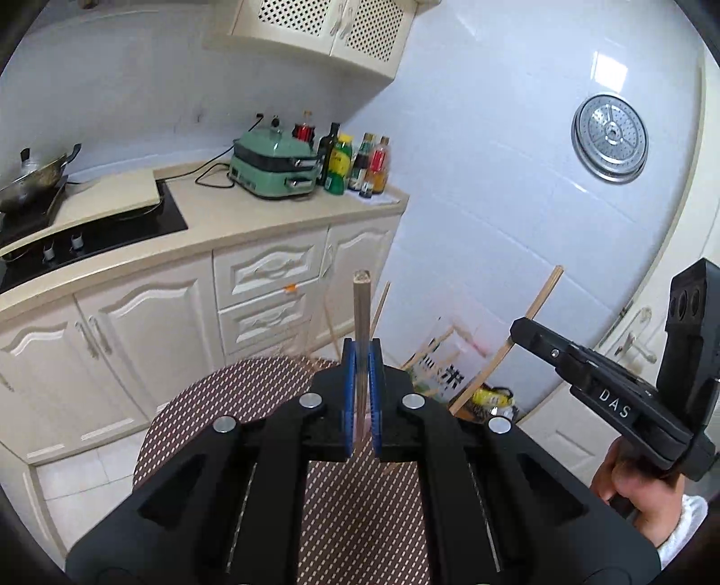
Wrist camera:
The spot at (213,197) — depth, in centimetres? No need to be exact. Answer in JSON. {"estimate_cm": 78}
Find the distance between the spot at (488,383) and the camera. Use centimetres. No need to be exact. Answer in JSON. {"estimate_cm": 107}
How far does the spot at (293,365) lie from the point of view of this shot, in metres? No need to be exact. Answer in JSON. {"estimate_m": 0.49}
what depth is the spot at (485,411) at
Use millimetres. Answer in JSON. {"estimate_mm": 960}
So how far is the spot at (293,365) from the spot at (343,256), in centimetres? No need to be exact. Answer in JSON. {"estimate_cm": 62}
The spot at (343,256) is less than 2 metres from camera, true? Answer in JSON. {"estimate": true}
